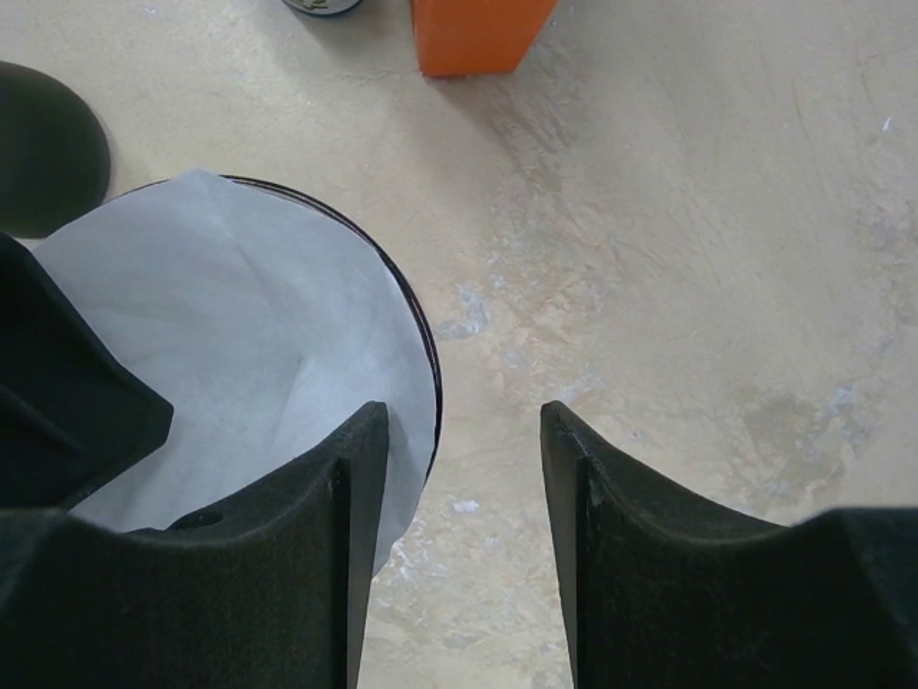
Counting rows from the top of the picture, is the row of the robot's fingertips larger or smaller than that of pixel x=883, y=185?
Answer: The row number is larger for the robot's fingertips.
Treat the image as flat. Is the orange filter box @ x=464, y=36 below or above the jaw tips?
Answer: The orange filter box @ x=464, y=36 appears above the jaw tips in the image.
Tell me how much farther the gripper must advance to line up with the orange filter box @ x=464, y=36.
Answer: 0.201 meters along the approach axis.
